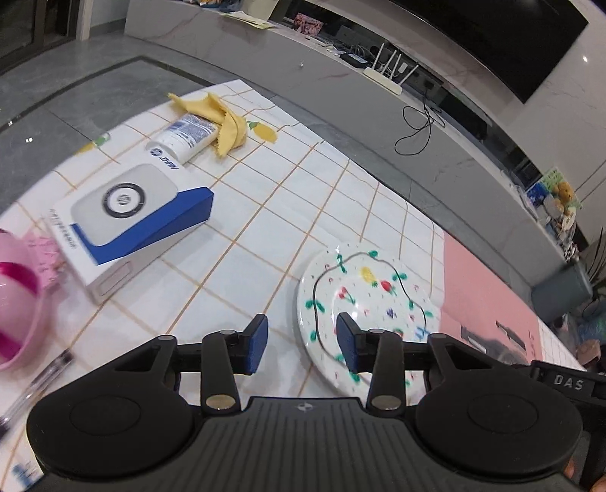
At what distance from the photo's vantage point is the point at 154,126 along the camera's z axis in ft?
0.834

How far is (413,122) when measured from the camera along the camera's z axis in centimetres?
108.8

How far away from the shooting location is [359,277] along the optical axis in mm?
255

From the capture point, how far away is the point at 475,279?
0.349 m

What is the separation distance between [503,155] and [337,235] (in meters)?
1.537

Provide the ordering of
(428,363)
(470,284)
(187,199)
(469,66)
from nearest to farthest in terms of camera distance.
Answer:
(428,363)
(187,199)
(470,284)
(469,66)

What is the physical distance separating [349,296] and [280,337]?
0.073 metres

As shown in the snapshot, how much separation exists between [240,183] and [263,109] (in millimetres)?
169

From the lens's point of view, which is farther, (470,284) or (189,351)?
(470,284)

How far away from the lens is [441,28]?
84.0 cm

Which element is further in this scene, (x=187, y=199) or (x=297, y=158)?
(x=297, y=158)

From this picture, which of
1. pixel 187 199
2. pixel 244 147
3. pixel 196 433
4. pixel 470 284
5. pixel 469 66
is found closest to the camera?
pixel 196 433

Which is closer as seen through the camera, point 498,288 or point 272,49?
point 498,288

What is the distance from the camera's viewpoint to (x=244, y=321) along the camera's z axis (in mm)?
194

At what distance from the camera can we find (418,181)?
1280 mm

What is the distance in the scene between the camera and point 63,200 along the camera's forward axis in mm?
144

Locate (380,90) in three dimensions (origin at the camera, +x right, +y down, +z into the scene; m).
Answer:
(0.331, -0.702, 1.044)

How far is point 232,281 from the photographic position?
0.676 ft

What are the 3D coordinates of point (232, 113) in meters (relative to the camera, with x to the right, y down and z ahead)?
(-0.078, -0.152, 0.274)

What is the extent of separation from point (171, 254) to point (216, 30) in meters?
1.447

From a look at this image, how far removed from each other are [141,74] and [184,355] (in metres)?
1.418

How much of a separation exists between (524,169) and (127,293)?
5.951 feet

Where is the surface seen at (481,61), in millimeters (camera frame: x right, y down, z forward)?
(801, -863, 865)
